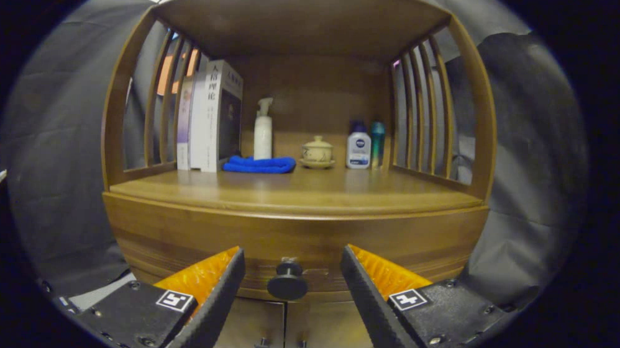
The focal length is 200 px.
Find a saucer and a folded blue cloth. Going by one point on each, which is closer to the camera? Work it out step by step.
Saucer: at (318, 165), depth ≈ 45.9 cm
Folded blue cloth: at (259, 163), depth ≈ 39.1 cm
Depths: 39.1 < 45.9
Closer to the camera: folded blue cloth
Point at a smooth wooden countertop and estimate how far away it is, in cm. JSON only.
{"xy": [296, 193], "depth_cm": 24.7}
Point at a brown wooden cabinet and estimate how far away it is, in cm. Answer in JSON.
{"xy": [153, 237], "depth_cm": 19.5}
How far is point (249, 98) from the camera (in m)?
0.52
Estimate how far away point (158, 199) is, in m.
0.19
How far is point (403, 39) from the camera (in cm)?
30.7
